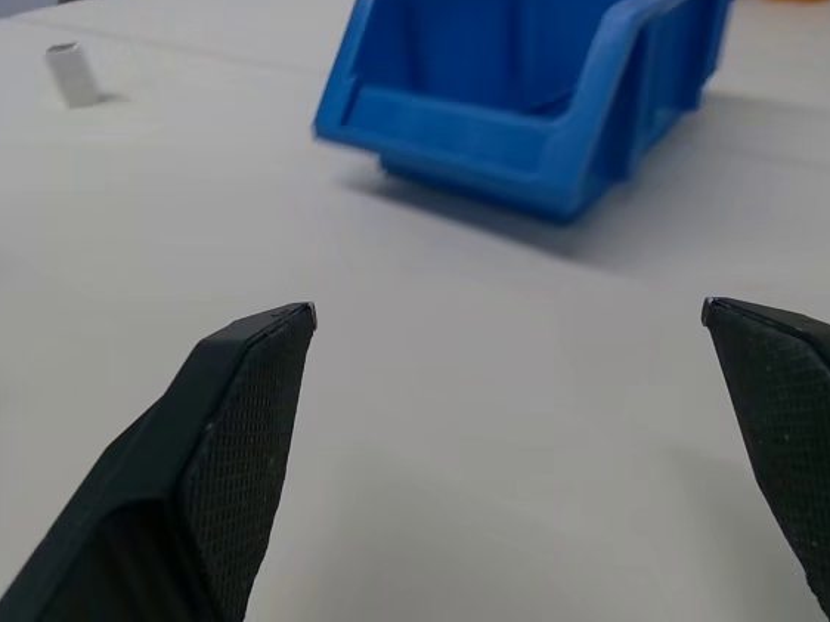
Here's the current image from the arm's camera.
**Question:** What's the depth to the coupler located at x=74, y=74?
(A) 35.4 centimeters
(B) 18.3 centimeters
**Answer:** A

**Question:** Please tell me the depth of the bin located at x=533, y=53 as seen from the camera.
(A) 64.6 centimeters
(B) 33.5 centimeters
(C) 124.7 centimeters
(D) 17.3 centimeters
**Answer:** B

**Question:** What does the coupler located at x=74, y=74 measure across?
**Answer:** 2.3 centimeters

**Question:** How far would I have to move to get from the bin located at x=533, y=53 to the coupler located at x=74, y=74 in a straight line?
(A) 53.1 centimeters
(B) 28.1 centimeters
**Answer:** B

